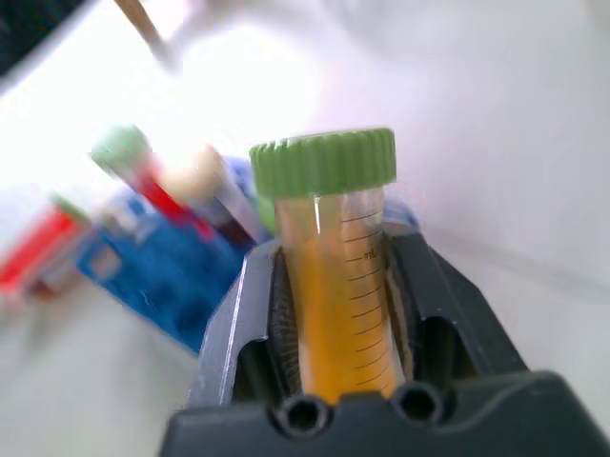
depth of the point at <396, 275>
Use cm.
roughly 7.9 cm
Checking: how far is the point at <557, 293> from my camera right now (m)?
roughly 0.199 m
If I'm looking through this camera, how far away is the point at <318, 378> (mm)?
roughly 95 mm
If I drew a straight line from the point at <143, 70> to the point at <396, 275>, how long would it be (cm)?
roughly 46.9 cm
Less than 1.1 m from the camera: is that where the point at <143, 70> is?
yes
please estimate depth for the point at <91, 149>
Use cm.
roughly 17.4 cm
